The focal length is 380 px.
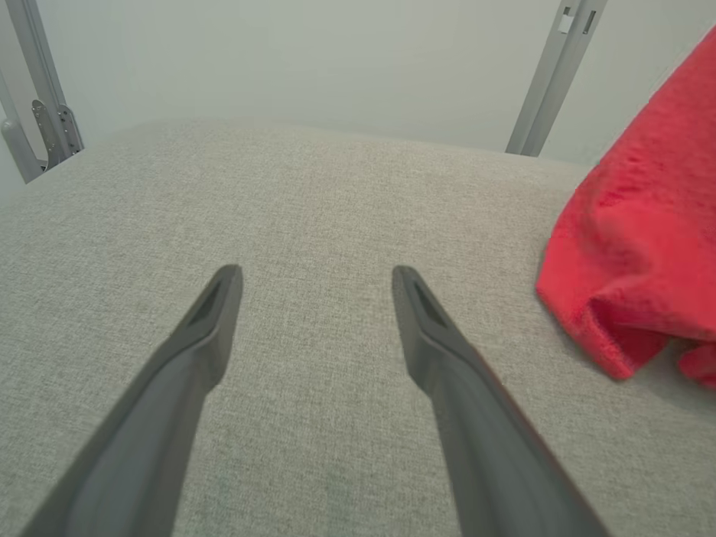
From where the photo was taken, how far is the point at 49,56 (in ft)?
2.276

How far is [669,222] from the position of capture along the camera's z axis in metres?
0.225

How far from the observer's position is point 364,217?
0.296 metres

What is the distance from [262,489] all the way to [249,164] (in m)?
0.282

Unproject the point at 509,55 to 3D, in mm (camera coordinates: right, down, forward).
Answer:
(263, -374, 674)

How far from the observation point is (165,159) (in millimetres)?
347

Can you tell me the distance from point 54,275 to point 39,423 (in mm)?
102

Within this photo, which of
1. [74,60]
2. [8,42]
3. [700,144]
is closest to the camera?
[700,144]

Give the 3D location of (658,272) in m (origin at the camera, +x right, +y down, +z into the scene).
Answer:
(0.153, 0.002, 0.209)

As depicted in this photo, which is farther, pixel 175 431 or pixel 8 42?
pixel 8 42

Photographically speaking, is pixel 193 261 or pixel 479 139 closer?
pixel 193 261

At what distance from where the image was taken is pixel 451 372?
2.97 inches

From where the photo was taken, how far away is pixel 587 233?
10.14 inches

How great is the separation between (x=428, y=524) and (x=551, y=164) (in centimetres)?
40.4

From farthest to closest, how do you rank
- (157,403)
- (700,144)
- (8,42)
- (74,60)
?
(74,60) > (8,42) > (700,144) > (157,403)

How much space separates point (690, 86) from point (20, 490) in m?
0.400

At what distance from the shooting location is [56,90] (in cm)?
73.3

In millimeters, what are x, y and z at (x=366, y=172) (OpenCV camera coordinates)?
(8, -92, 357)

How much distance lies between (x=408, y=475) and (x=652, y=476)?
11.3cm

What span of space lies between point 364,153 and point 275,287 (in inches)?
8.67

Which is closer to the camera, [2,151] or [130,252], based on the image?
[130,252]

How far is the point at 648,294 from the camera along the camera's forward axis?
0.205m

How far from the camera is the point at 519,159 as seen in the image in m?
0.446
